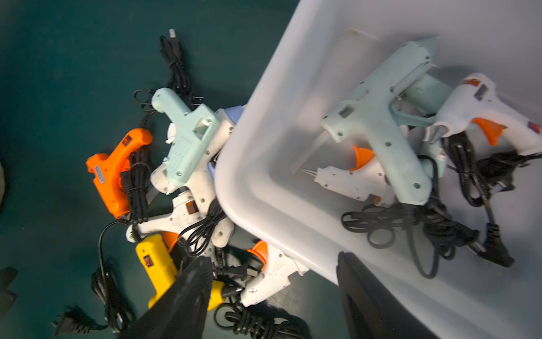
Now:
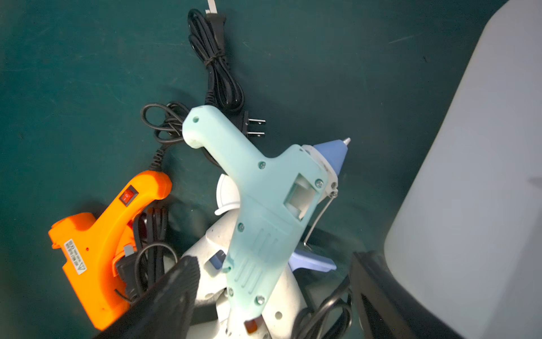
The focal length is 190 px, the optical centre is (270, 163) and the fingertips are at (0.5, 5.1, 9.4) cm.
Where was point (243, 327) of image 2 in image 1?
[185, 209]
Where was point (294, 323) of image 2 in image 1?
[211, 204]
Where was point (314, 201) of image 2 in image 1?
[207, 130]
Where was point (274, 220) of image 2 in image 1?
[187, 139]
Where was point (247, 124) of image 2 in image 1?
[191, 99]
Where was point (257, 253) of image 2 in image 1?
[179, 153]
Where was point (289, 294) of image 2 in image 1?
[209, 189]
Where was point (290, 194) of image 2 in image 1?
[197, 127]
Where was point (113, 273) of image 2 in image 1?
[119, 182]
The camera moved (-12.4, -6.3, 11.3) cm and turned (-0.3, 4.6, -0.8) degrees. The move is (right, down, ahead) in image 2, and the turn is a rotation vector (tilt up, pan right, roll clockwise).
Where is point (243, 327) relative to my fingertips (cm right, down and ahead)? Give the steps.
In image 1: (185, 209)
Lens distortion: small
Corrected for the turn = (185, 209) rotated by (0.3, -4.6, 0.8) degrees = (165, 208)
Disparity in y = 208 - 327 = -119 px
Pixels from centre = 208 - 163 = 45 px
Depth = (focal length * move down - pixels from centre * move ahead) / disparity = (190 * (-6.3) - 45 * 11.3) / (-119) = (-1197 - 508.5) / (-119) = -1705.5 / (-119) = 14.3 cm
Right of the camera: about -2.0 cm
Down from the camera: about 11.5 cm
From the fingertips = (right, down, depth) - fingertips = (-2.0, 11.5, 14.3) - (0.5, 5.1, 9.4) = (-2.5, 6.4, 4.9) cm
Between the fingers? no
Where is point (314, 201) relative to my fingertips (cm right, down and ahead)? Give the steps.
In image 1: (207, 130)
Lens distortion: small
Corrected for the turn = (207, 130) rotated by (0.3, -4.6, 0.8) degrees = (190, 127)
Disparity in x = 190 - 314 = -124 px
Pixels from centre = 190 - 270 = -80 px
Depth = (focal length * move right - pixels from centre * move ahead) / disparity = (190 * (-12.4) - (-80) * 11.3) / (-124) = (-2356 - (-904)) / (-124) = -1452 / (-124) = 11.7 cm
Right of the camera: about 2.7 cm
Down from the camera: about 2.2 cm
From the fingertips = (right, down, depth) - fingertips = (2.7, 2.2, 11.7) - (0.5, 5.1, 9.4) = (2.2, -2.9, 2.3) cm
Between the fingers? no
